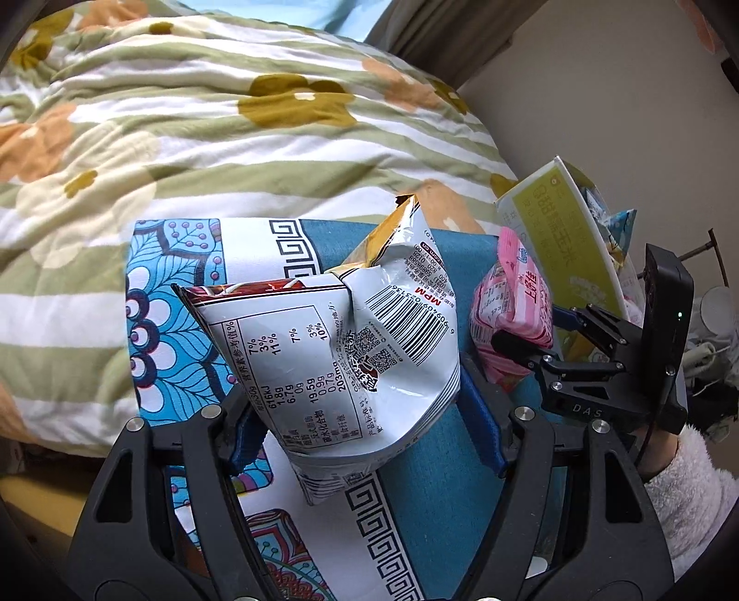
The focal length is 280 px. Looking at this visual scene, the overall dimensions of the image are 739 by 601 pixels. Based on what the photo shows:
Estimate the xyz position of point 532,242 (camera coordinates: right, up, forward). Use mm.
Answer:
(221, 56, 338)

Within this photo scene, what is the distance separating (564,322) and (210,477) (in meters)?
0.244

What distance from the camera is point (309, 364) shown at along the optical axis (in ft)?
0.240

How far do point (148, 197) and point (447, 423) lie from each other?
1.603ft

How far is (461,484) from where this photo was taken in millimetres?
193

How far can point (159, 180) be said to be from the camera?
1.114 ft

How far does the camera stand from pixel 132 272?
0.130 metres

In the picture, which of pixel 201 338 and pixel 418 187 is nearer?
pixel 201 338

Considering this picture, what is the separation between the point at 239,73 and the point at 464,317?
672 mm

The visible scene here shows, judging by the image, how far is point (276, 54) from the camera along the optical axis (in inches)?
21.09

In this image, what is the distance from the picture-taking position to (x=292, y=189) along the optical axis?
0.434 m

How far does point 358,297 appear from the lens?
3.57 inches

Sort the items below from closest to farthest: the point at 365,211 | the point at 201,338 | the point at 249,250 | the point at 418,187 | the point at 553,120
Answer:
the point at 201,338, the point at 249,250, the point at 365,211, the point at 418,187, the point at 553,120

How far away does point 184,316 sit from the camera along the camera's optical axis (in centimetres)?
14.2

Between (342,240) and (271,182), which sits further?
(271,182)

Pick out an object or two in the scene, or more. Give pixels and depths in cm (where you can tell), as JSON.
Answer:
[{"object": "crumpled white snack bag", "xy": [342, 364], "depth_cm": 7.9}, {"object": "floral striped quilt", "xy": [221, 134], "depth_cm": 41.5}, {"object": "fleecy white sleeve", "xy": [688, 504]}]

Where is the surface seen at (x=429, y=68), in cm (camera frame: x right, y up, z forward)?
(29.4, 105.0, 106.9)

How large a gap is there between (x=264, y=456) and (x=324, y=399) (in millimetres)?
105
